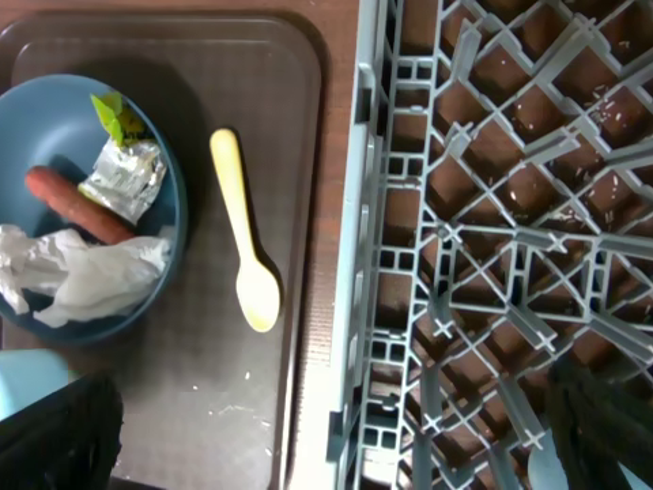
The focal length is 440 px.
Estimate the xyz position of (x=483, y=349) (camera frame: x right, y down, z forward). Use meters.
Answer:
(0.114, 0.076, 0.321)

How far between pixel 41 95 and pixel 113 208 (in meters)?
0.102

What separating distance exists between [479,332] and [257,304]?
0.166 metres

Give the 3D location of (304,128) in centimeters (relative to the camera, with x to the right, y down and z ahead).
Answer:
(-1.7, -8.9, 33.6)

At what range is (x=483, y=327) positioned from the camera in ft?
1.032

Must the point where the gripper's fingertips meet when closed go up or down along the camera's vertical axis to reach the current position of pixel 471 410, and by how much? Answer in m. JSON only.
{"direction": "down", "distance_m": 0.086}

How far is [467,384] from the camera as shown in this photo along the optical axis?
32.8 cm

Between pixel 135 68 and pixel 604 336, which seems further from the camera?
pixel 135 68

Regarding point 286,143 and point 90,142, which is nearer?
point 286,143

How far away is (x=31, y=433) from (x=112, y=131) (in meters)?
0.273

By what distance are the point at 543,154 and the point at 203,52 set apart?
0.264 m

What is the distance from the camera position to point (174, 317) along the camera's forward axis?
1.213 feet

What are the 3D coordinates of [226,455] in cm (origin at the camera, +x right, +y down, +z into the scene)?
(-8.4, 17.6, 36.9)

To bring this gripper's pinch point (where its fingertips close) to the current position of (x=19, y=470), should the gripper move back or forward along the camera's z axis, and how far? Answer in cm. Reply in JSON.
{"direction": "back", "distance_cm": 3.0}

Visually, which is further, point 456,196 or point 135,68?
point 135,68

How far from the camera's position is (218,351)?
1.194ft

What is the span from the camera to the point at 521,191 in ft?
1.015

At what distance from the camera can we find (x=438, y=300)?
31.1 centimetres

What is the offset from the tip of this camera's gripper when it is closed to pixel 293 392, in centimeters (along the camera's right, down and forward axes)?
(-2.6, 8.3, 25.6)

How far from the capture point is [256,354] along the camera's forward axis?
1.171 ft

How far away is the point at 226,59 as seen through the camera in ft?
1.133

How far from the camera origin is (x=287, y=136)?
33.9 centimetres

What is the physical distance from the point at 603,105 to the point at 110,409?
328mm

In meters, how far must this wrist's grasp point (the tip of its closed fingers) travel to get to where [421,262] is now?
0.233

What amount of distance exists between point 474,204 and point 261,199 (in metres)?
0.158
